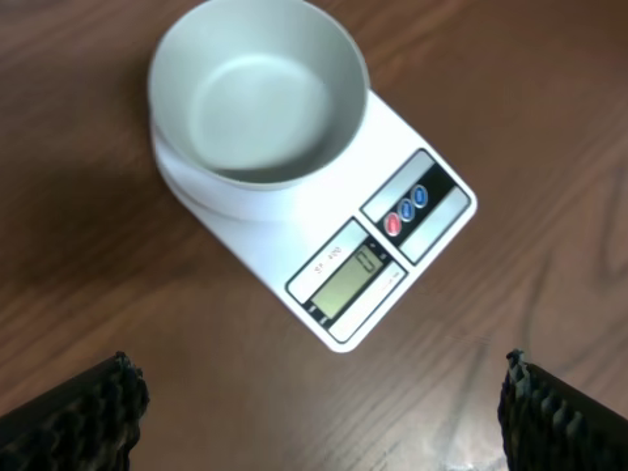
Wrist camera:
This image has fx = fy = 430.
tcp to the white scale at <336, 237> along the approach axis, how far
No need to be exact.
Roughly 18 cm
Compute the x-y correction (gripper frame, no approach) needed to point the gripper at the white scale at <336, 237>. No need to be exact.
1 cm to the right, 5 cm down
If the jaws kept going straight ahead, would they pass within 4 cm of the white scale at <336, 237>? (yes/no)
No
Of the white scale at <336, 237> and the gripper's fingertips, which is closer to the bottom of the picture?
The gripper's fingertips
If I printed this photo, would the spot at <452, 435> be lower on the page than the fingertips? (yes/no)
Yes
